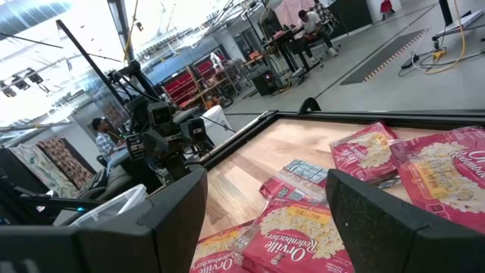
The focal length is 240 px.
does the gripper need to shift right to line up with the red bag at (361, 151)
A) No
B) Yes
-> B
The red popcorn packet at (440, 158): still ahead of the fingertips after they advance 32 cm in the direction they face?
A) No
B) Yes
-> A
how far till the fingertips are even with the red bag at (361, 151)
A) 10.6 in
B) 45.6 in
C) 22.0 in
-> A
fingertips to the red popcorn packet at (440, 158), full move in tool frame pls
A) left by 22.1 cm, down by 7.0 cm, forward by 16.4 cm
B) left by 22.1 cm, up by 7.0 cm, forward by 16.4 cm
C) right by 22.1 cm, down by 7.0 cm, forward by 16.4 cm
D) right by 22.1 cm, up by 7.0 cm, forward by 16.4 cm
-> C
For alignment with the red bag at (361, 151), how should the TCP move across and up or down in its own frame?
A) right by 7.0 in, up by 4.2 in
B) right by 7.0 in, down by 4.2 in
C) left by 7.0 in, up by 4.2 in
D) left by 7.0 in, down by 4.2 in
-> B
